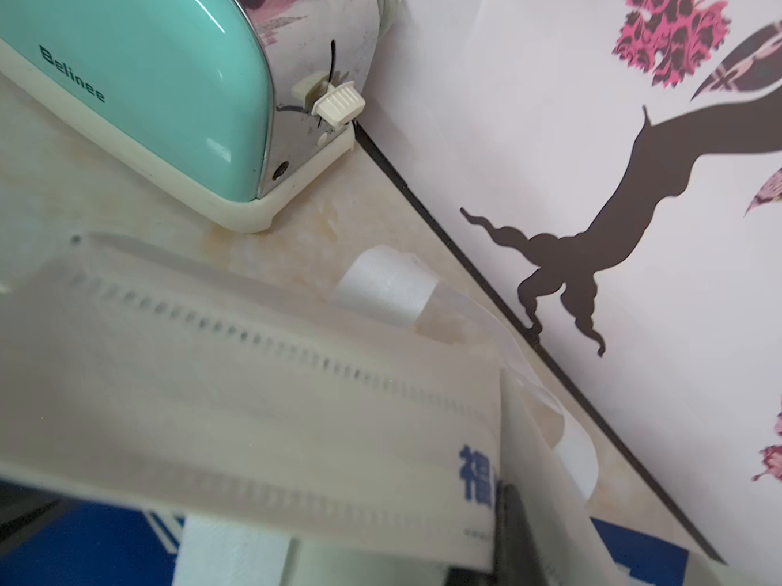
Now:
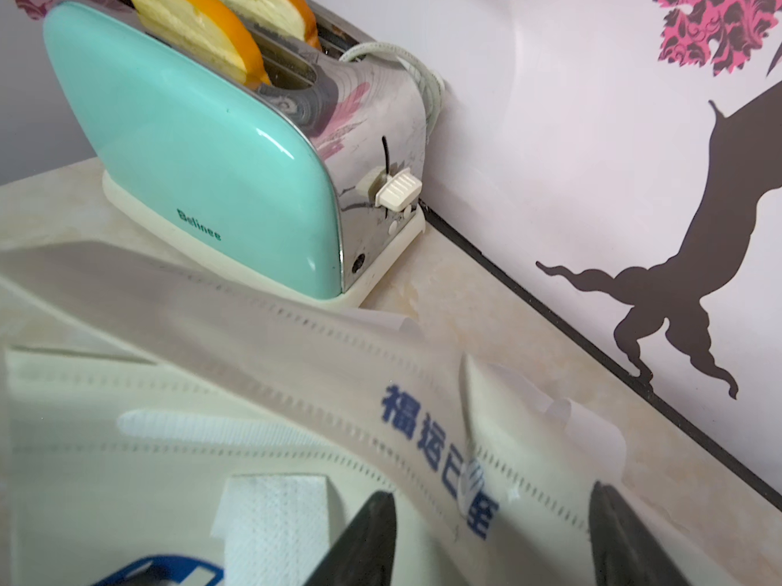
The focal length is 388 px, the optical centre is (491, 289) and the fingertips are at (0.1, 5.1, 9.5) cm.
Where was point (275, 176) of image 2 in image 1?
[198, 49]
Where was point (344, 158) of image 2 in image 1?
[286, 54]
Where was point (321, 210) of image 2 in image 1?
[253, 104]
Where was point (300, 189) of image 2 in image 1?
[230, 73]
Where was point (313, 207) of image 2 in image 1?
[243, 98]
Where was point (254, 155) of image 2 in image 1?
[173, 15]
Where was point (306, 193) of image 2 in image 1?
[237, 80]
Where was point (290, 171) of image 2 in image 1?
[221, 47]
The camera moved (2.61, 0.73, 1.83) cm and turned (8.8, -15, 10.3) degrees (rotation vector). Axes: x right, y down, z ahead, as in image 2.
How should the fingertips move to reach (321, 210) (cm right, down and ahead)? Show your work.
Match in image 1: (253, 104)
Lens distortion: small
Corrected for the turn = (253, 104) rotated by (-8.8, 15, -10.3) degrees = (364, 218)
Disparity in x = 364 - 321 = 43 px
Pixels from centre = 364 - 491 = -127 px
Depth = (focal length × move right - pixels from centre × move ahead) / disparity = (388 × 2.61 - (-127) × 1.83) / 43 = (1012.68 - (-232.41)) / 43 = 1245.09 / 43 = 29.0 cm
Right of the camera ≈ -12.7 cm
Down from the camera ≈ -5.5 cm
From the fingertips = (right, down, depth) - fingertips = (-12.7, -5.5, 29.0) - (0.1, 5.1, 9.5) = (-12.8, -10.6, 19.5) cm
Between the fingers? no
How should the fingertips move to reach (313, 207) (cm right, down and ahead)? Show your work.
Match in image 1: (243, 98)
Lens distortion: small
Corrected for the turn = (243, 98) rotated by (-8.8, 15, -10.3) degrees = (357, 216)
Disparity in x = 357 - 313 = 44 px
Pixels from centre = 357 - 491 = -134 px
Depth = (focal length × move right - pixels from centre × move ahead) / disparity = (388 × 2.61 - (-134) × 1.83) / 44 = (1012.68 - (-245.22)) / 44 = 1257.9 / 44 = 28.6 cm
Right of the camera ≈ -13.1 cm
Down from the camera ≈ -5.6 cm
From the fingertips = (right, down, depth) - fingertips = (-13.1, -5.6, 28.6) - (0.1, 5.1, 9.5) = (-13.2, -10.7, 19.1) cm
Between the fingers? no
